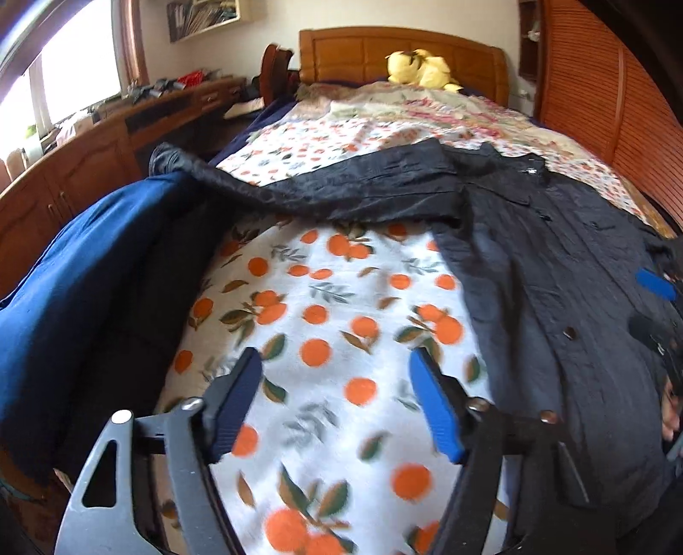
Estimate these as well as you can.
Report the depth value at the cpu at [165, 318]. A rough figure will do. No cpu in this image.
Point to a bed, then give the depth in millimetres. [324, 299], 200 millimeters
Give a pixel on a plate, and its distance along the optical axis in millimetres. Not in view.
